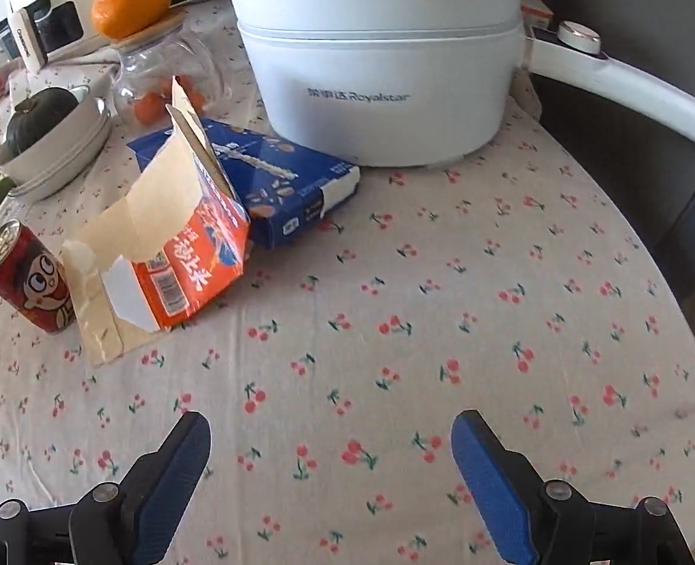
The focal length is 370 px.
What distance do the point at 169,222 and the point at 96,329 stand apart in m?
0.092

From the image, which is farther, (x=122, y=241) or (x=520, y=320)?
(x=122, y=241)

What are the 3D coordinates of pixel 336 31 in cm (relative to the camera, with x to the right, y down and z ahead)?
(-0.5, -14.6, 18.0)

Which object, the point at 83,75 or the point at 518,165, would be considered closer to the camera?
the point at 518,165

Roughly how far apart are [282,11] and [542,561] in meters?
0.262

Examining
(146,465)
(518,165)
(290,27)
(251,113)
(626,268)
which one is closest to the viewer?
(146,465)

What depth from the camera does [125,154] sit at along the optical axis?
349 millimetres

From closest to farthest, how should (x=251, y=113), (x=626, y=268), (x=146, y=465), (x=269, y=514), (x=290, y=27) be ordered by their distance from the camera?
(x=146, y=465) < (x=269, y=514) < (x=290, y=27) < (x=626, y=268) < (x=251, y=113)

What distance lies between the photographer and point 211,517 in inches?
6.19

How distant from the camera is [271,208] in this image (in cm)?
21.0

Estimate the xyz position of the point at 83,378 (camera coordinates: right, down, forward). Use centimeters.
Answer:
(-18.4, 6.3, 20.5)

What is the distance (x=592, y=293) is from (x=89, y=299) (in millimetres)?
348

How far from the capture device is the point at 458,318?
0.689 feet

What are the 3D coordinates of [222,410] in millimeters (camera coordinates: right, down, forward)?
(-70, 71, 191)

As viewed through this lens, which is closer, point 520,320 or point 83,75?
point 520,320

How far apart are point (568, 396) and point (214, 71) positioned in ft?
1.331

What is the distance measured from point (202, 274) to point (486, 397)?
0.589 feet

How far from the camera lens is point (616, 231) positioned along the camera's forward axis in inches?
9.24

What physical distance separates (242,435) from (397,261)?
14.0 centimetres

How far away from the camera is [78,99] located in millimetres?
321

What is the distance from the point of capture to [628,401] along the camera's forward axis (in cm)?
16.7

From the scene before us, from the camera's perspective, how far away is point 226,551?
0.481 ft

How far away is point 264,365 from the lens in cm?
20.5
